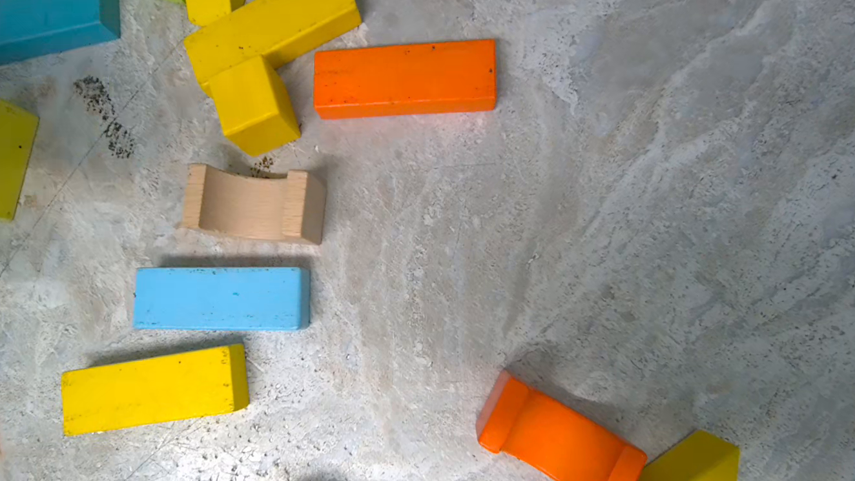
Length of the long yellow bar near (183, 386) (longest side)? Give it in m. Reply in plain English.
Around 0.09 metres long.
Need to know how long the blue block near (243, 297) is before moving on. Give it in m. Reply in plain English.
It measures roughly 0.09 metres.
